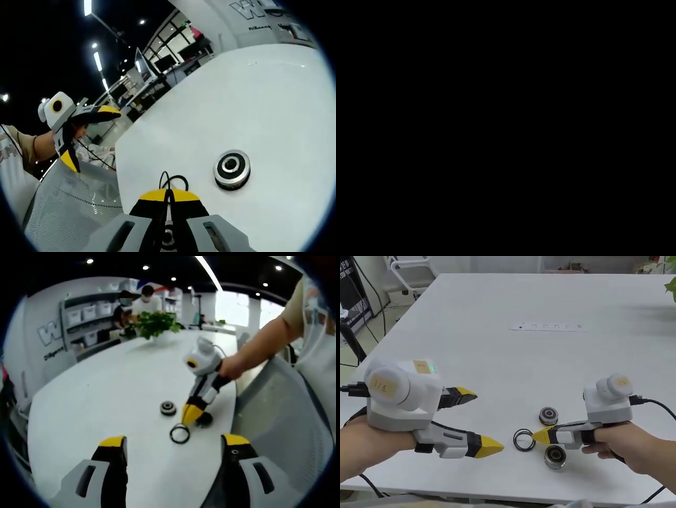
Compare the depth of the surface at <115, 386> and the surface at <179, 291>; which is closer to the camera? The surface at <115, 386>.
which is deeper the surface at <213, 385> or the surface at <173, 356> The surface at <173, 356>.
The surface at <123, 465> or the surface at <97, 370>: which one is nearer the camera? The surface at <123, 465>.
Camera-to-surface at <237, 445> range, in centimeters? 7.7 cm.
Compute the norm of the vector from the surface at <123, 465> to the surface at <97, 370>. Give it in centimeters. 66.8 cm.
